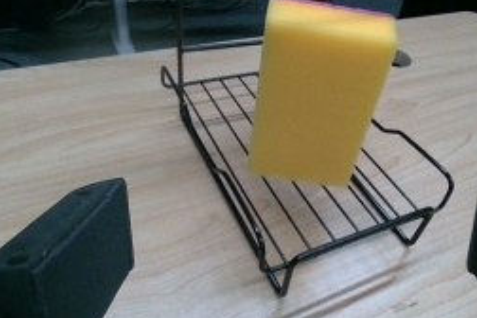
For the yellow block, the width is 7 centimeters.
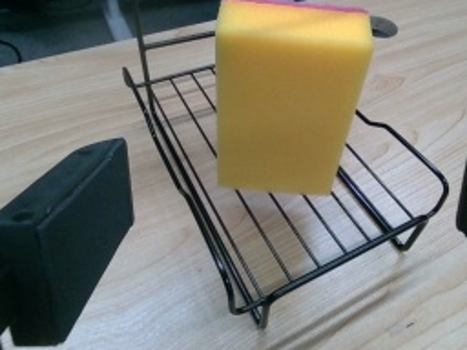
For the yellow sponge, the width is 7 centimeters.
